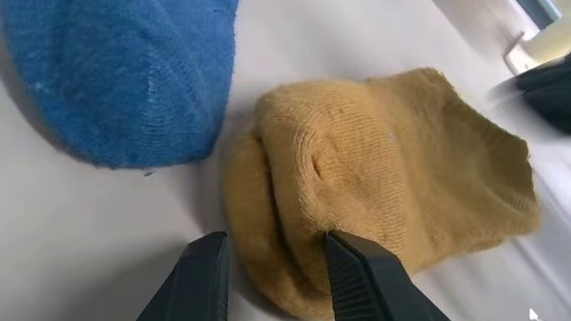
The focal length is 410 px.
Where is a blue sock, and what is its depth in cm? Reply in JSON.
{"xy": [126, 58], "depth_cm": 10.0}
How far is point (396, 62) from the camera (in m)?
0.242
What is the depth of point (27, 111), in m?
0.100
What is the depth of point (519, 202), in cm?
19.3
